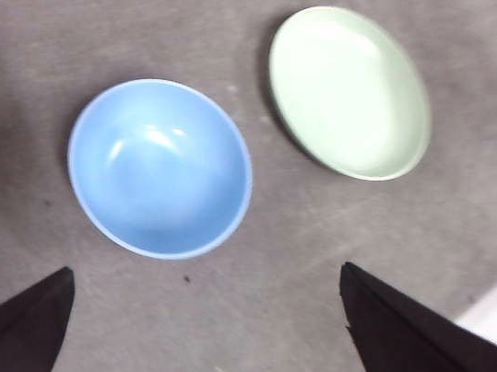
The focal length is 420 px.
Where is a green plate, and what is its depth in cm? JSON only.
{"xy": [349, 92], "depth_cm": 46.7}
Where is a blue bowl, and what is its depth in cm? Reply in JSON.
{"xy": [160, 167], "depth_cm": 35.3}
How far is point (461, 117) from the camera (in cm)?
53.3
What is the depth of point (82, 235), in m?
0.324
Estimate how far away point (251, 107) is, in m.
0.416
